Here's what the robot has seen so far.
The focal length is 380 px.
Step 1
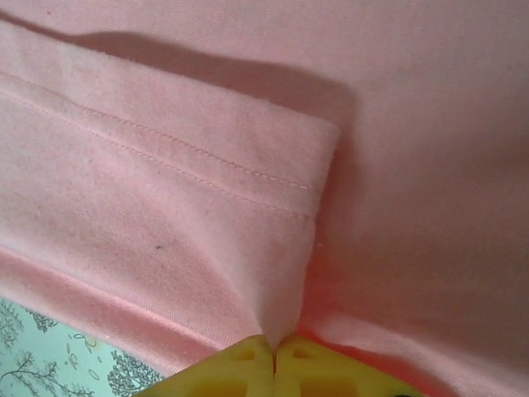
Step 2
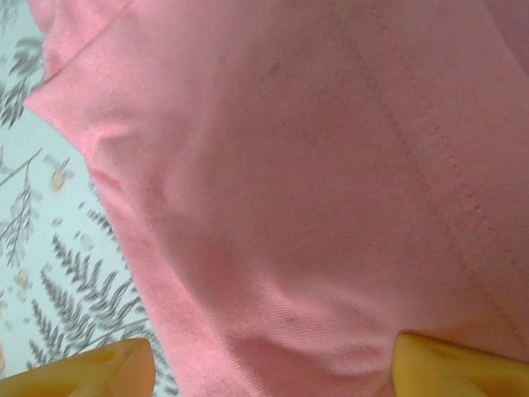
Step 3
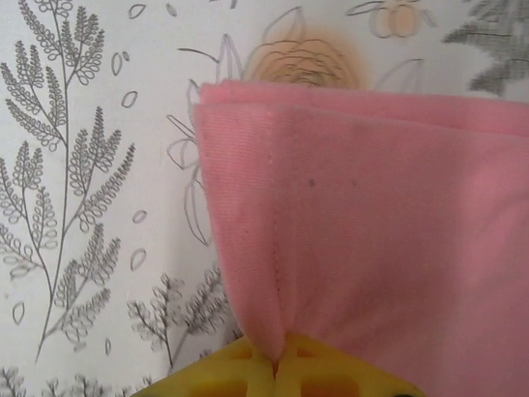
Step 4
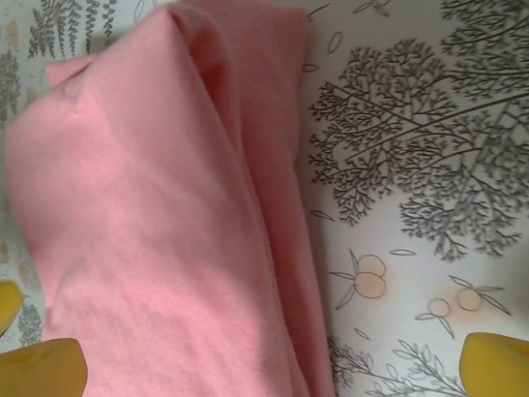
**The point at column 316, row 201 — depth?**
The camera is 5.4 inches from the point at column 316, row 201.

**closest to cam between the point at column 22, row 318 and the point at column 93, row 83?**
That's the point at column 93, row 83.

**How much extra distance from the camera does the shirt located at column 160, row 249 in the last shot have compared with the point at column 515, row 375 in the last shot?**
2.2 inches.

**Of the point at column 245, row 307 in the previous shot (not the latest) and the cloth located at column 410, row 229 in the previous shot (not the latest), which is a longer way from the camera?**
My answer is the cloth located at column 410, row 229 in the previous shot (not the latest).

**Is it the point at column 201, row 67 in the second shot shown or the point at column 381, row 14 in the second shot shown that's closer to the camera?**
The point at column 381, row 14 in the second shot shown is closest.

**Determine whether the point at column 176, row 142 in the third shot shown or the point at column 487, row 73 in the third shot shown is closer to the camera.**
The point at column 176, row 142 in the third shot shown.

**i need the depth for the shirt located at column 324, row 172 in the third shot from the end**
Around 3.6 inches.

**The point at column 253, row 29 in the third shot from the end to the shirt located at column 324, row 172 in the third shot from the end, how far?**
Somewhere around 1.7 inches.

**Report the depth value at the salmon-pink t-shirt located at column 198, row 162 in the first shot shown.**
Close to 4.3 inches.

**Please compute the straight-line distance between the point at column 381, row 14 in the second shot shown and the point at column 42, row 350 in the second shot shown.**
Looks like 7.8 inches.

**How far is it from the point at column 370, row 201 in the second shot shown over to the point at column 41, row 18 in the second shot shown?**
6.4 inches or so.

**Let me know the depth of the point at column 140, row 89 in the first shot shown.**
About 4.5 inches from the camera.

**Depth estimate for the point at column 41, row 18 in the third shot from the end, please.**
About 6.4 inches.

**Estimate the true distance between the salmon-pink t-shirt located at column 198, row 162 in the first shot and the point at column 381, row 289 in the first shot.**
I'd say 2.4 inches.

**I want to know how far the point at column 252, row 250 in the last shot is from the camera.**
That's 4.5 inches.

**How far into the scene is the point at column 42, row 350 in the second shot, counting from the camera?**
7.1 inches.

